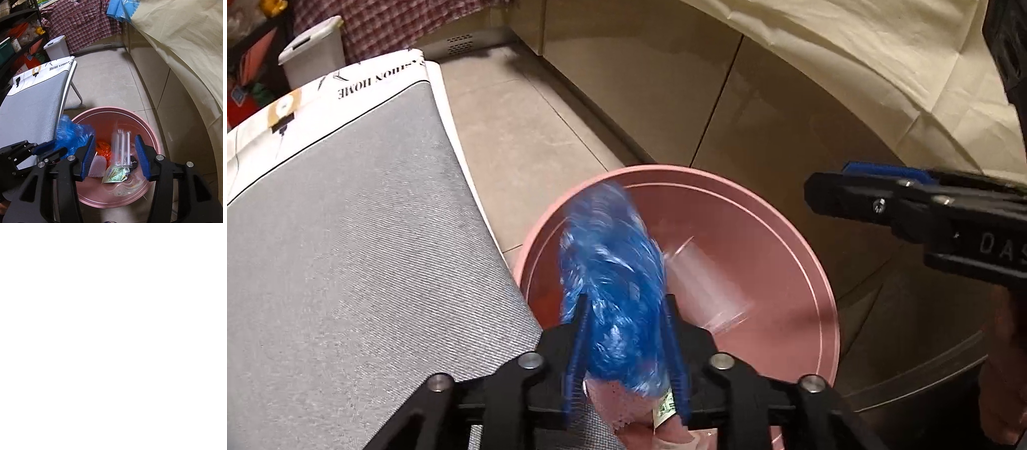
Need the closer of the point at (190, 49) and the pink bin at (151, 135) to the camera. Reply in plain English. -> From the camera's viewpoint, the closer of the point at (190, 49) and the pink bin at (151, 135) is the point at (190, 49).
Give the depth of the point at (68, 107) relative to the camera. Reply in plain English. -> Judging by eye, the point at (68, 107) is 26.1 inches from the camera.
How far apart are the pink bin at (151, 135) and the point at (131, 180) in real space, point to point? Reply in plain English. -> The actual distance between the pink bin at (151, 135) and the point at (131, 180) is close to 9.7 inches.
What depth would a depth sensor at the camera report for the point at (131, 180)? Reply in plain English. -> The z-distance from the camera to the point at (131, 180) is 13.7 inches.
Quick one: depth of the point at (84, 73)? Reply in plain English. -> The point at (84, 73) lies at roughly 34.4 inches from the camera.
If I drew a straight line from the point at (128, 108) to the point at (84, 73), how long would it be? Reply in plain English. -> A string stretched from the point at (128, 108) to the point at (84, 73) would measure 21.0 inches.
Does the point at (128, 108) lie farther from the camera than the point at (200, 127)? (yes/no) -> yes
